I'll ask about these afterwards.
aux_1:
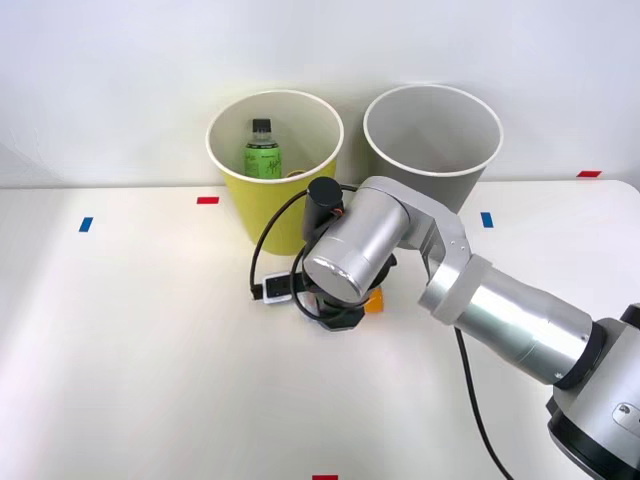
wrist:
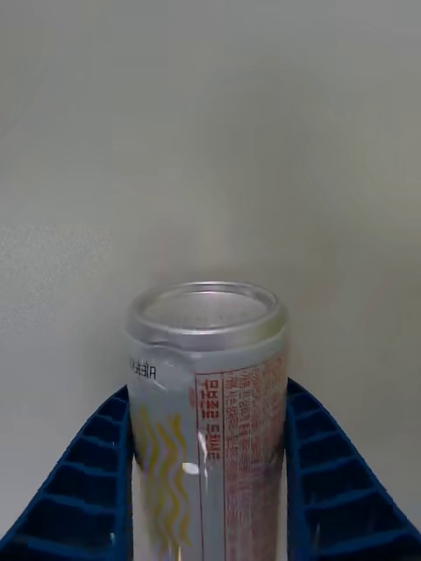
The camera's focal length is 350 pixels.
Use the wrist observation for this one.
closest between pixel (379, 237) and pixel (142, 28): pixel (142, 28)
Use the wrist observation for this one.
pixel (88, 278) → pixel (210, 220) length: 2.0 in
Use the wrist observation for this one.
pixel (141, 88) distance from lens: 4.7 in
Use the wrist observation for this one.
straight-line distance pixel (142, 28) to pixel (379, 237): 4.9 in
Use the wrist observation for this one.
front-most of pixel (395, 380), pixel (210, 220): pixel (210, 220)
